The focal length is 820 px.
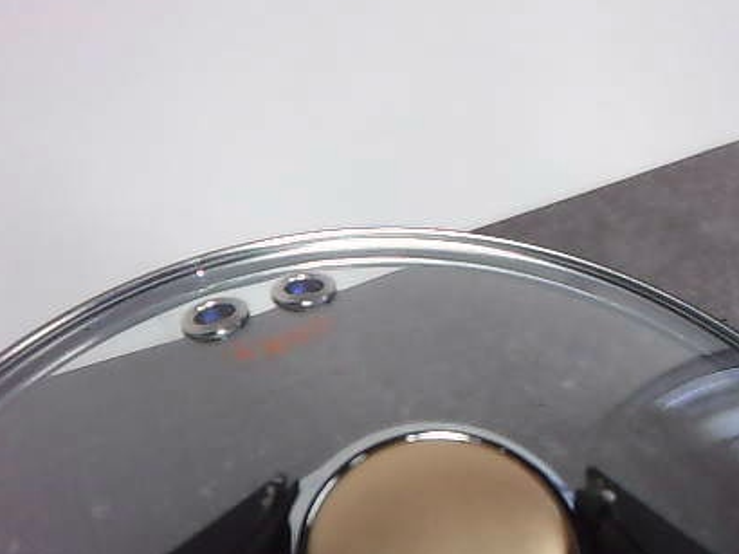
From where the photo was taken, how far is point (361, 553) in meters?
0.105

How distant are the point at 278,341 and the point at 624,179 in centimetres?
98.0

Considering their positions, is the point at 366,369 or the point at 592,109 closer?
the point at 366,369

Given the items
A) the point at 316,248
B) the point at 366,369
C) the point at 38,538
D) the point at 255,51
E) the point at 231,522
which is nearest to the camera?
the point at 231,522

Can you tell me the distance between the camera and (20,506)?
17.8cm

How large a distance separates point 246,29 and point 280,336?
0.593 metres

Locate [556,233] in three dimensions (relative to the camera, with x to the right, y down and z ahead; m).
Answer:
(0.230, -0.054, 0.998)

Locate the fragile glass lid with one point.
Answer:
[388,350]

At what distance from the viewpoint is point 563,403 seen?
191 mm

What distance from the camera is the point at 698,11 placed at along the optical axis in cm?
101.4

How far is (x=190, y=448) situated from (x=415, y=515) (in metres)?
0.091

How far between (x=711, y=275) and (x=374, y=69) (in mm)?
434

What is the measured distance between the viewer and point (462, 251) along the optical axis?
231 mm

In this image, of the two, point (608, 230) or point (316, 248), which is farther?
point (608, 230)

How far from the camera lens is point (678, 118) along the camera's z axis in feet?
3.551

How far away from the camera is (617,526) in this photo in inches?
4.12

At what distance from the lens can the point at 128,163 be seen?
75.1 cm

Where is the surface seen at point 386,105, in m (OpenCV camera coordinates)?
(0.018, -0.174, 0.851)
